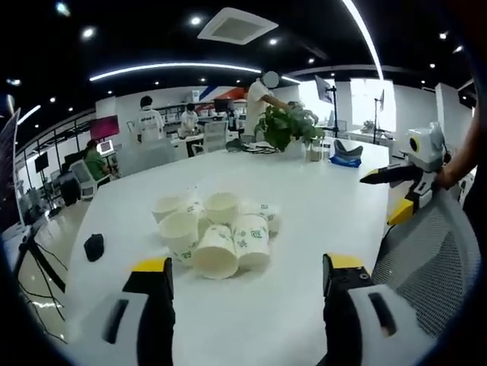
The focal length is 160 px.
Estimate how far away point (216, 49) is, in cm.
277.2
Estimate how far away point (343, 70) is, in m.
3.542
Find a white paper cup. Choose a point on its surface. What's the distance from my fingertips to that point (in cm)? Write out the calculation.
Where the fingertips would meet: at (243, 245), depth ≈ 12.4 cm
White paper cup: at (222, 205), depth ≈ 30.1 cm
Forward = object depth - fingertip depth = 30.1 - 12.4 = 17.7 cm
Right of the fingertips ≈ -4.3 cm
Down from the fingertips ≈ -0.7 cm
Distance = sqrt(forward^2 + right^2 + down^2) = sqrt(17.7^2 + (-4.3)^2 + (-0.7)^2) = 18.2 cm
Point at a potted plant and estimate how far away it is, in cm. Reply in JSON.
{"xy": [290, 126], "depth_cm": 77.4}
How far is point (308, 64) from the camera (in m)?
3.887
